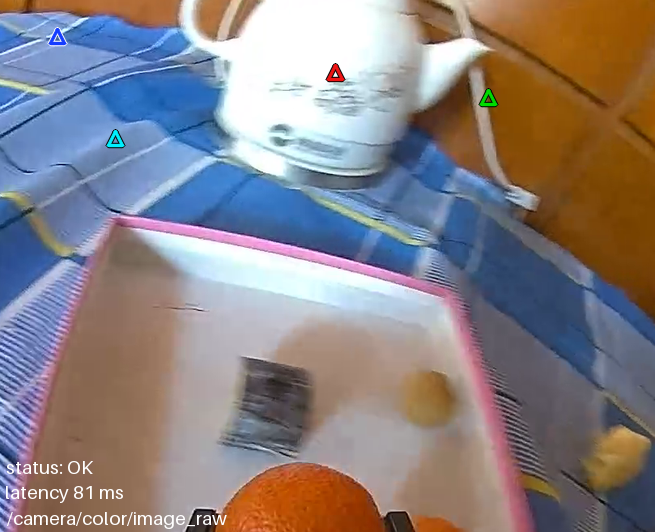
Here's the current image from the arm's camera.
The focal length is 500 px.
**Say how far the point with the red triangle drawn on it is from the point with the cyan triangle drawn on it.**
160 mm

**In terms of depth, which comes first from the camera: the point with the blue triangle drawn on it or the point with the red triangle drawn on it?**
the point with the red triangle drawn on it

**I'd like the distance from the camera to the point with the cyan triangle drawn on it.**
330 mm

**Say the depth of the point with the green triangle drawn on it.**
499 mm

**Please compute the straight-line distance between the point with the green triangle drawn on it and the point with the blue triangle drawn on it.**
504 mm

